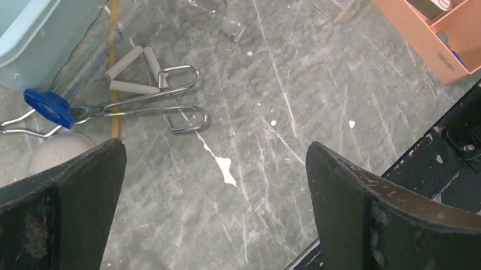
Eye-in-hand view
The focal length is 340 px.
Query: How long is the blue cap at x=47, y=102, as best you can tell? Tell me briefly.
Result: Probably 5.2 cm.
